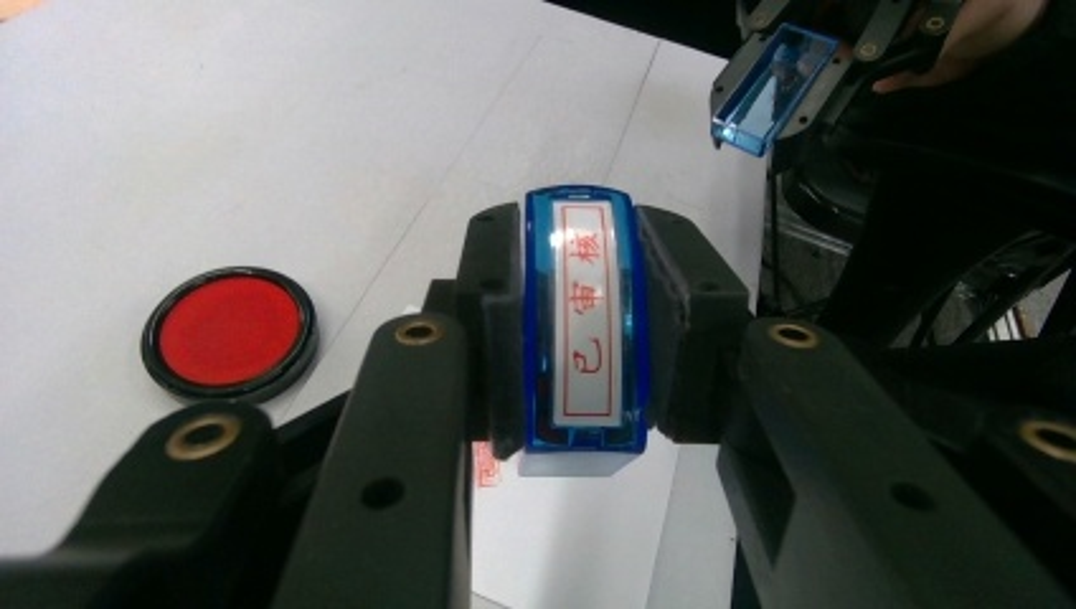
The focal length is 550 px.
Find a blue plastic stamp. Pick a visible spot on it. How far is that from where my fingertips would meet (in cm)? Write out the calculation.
Where the fingertips would meet: pixel (562, 280), depth ≈ 10.8 cm
Blue plastic stamp: pixel (584, 293), depth ≈ 9.0 cm
Ahead = object depth − fingertip depth = 9.0 − 10.8 = -1.8 cm
Right of the fingertips ≈ 0.3 cm
Down from the fingertips ≈ 0.3 cm
Distance = √(ahead² + right² + down²) = √((-1.8)² + 0.3² + 0.3²) = 1.8 cm
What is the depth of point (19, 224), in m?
0.26
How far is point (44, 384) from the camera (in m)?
0.22
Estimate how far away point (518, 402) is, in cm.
9.0
